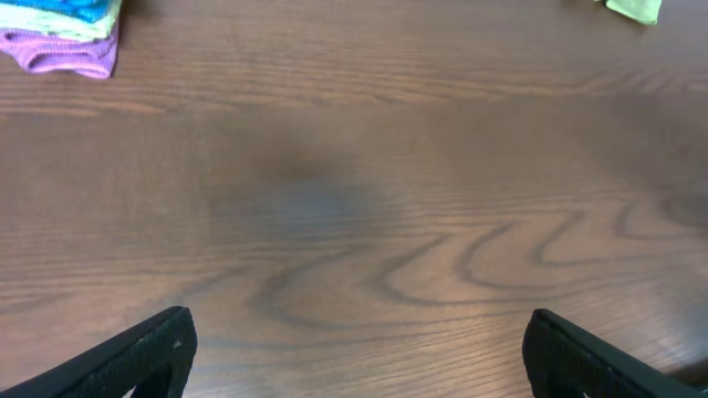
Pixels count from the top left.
From the viewpoint of this photo, point (581, 199) is 46.0 centimeters away.
The distance of point (581, 199) from point (133, 21) is about 59.2 centimeters.
Point (28, 32) lies at roughly 33.8 centimeters from the camera.
Comparing point (166, 337) and point (133, 21), the more distant object is point (133, 21).
Measured in 3D, the distance from point (16, 218) to point (28, 32) is 17.8 centimeters.
The vector from point (507, 262) to point (166, 337) has a length of 38.3 centimeters.
Measured from the camera, point (507, 262) is 39.9 centimeters away.
